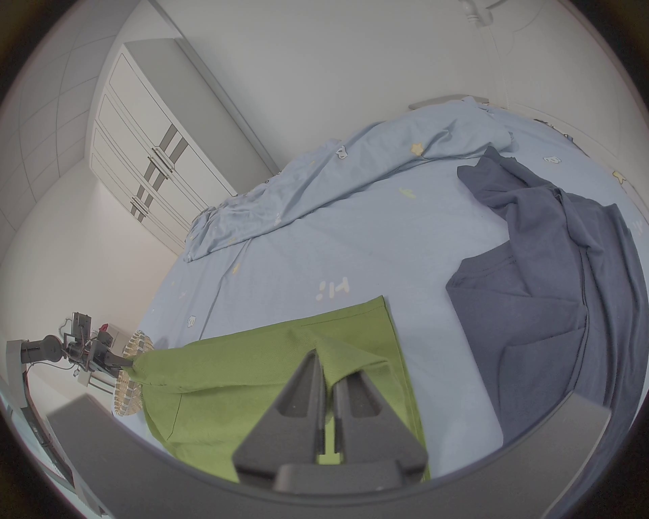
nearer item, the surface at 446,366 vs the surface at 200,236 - the surface at 446,366
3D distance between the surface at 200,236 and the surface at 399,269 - 89.1 cm
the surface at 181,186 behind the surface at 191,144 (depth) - 25.1 cm
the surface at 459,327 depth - 13.8 cm
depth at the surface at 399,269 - 21.3 cm
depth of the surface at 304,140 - 121.1 cm
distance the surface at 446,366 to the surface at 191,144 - 140.4 cm
